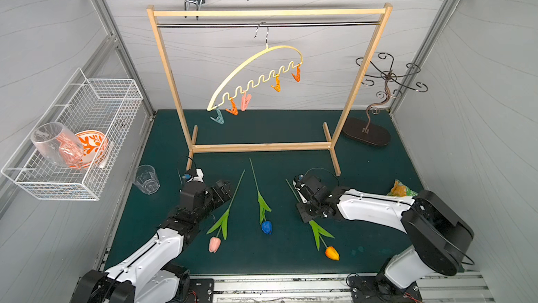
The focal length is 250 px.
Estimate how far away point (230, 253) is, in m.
0.816
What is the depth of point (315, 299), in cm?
74.1
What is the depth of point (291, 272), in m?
0.789
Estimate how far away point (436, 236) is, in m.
0.457
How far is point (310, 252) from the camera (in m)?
0.828
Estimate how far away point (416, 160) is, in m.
1.118
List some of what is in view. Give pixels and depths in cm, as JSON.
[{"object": "pink artificial tulip", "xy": [214, 243], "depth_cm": 81.7}, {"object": "blue artificial tulip", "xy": [267, 227], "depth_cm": 85.3}, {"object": "wooden clothes rack", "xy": [194, 146], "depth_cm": 106.3}, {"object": "clear drinking glass", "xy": [146, 180], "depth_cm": 98.2}, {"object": "dark metal jewelry stand", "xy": [358, 129], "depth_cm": 114.5}, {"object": "white wire basket", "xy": [112, 106], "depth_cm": 81.0}]
